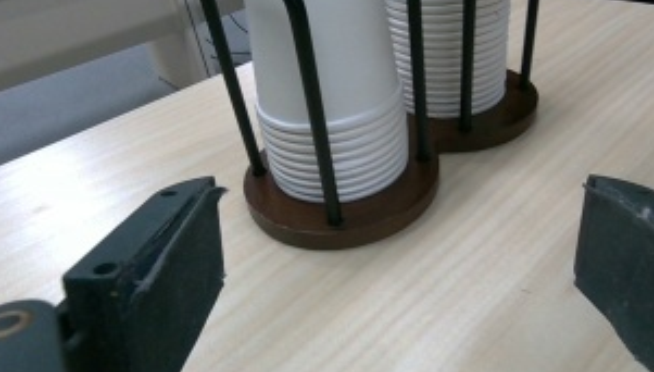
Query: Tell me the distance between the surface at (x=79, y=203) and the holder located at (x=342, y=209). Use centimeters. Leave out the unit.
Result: 16.9
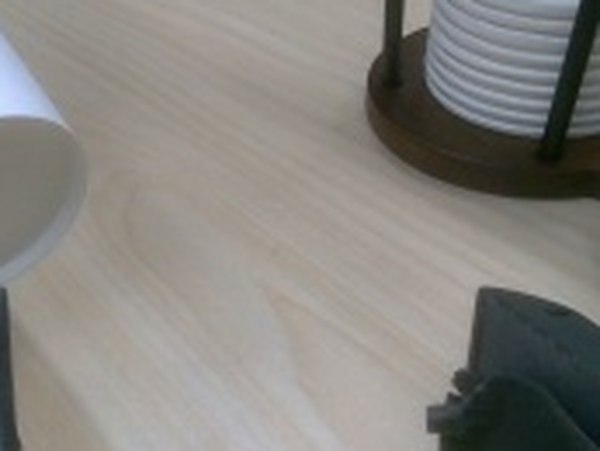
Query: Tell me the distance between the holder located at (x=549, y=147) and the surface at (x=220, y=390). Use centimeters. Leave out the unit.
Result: 13.0
